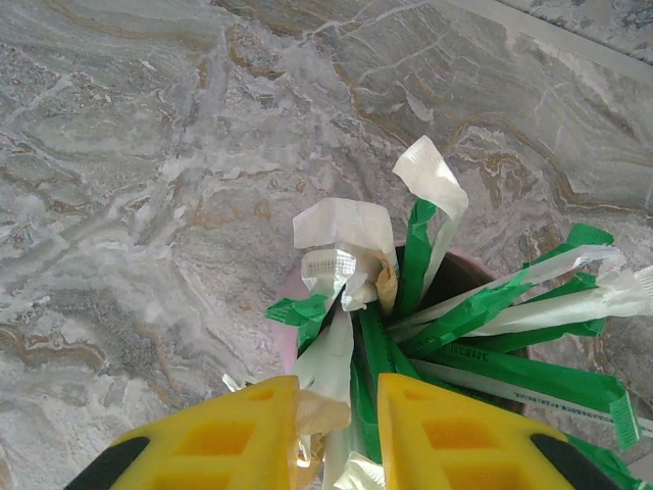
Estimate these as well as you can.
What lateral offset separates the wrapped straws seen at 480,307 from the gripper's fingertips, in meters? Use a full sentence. The left-right offset of the wrapped straws seen at 480,307 with respect to the end effector is 0.044 meters right.
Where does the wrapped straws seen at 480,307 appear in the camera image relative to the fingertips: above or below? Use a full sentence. The wrapped straws seen at 480,307 appears above the fingertips in the camera image.
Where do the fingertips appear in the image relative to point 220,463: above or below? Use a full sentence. In the image, the fingertips are above point 220,463.
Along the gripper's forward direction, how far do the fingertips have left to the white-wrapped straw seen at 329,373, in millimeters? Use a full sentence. Moving straight along its axis, the tool tip reaches the level of the white-wrapped straw seen at 329,373 after 15 millimeters.
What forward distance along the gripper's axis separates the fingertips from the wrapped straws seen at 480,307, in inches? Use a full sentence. The gripper's remaining advance to be level with the wrapped straws seen at 480,307 is 1.4 inches.
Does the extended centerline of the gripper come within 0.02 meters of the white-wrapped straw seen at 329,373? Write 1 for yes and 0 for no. 1
